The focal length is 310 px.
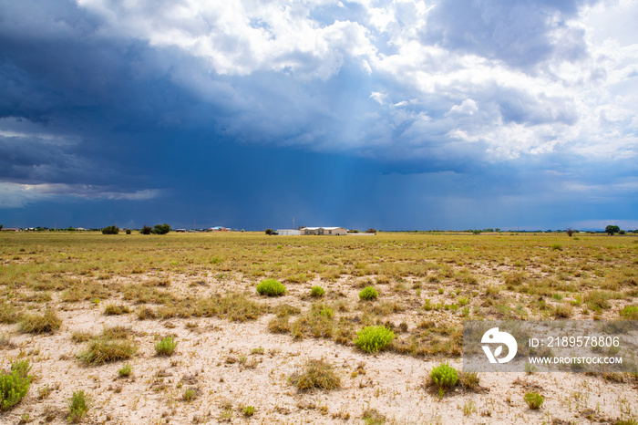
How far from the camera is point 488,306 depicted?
11.9 meters

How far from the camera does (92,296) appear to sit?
13039mm

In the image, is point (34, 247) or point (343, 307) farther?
point (34, 247)

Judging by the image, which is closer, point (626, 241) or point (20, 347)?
point (20, 347)

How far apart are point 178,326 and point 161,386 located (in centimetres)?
398

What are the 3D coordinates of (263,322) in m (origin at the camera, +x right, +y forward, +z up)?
(-1.81, 10.28, -3.61)

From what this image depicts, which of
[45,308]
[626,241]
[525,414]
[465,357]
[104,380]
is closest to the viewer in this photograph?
[525,414]

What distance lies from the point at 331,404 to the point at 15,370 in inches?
226

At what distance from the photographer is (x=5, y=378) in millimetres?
5484

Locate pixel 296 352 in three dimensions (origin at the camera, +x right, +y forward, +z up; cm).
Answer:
(-56, 780, -349)

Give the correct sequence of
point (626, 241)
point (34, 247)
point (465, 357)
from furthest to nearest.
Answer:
point (626, 241) > point (34, 247) > point (465, 357)

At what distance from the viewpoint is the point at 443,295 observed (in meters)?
13.9

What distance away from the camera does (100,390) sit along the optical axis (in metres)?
5.91

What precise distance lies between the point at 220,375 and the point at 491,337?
711cm

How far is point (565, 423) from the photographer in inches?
195

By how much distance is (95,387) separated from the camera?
6023 mm

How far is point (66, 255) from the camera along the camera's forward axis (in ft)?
91.4

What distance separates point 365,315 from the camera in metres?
10.6

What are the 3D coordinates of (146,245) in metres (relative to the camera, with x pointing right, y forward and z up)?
(-24.90, 45.06, -4.80)

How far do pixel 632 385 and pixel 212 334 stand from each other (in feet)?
31.7

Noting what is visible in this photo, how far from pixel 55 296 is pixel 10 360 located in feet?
23.6

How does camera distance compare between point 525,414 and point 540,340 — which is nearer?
point 525,414

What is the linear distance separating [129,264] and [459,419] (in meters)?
23.7
